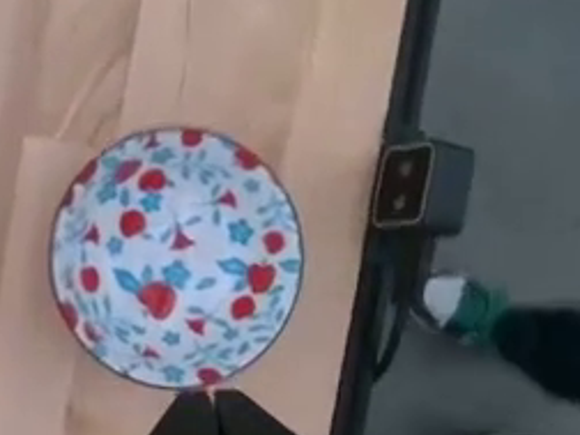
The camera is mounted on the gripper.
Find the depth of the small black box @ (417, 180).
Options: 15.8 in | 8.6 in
15.8 in
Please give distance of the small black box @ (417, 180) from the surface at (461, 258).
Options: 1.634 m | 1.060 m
1.060 m
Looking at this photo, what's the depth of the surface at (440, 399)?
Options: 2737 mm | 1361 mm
1361 mm
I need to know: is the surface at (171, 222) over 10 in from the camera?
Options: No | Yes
Yes
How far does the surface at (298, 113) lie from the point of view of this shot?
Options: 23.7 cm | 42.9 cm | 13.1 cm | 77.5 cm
42.9 cm
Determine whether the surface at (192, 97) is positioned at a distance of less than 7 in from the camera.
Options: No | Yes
No
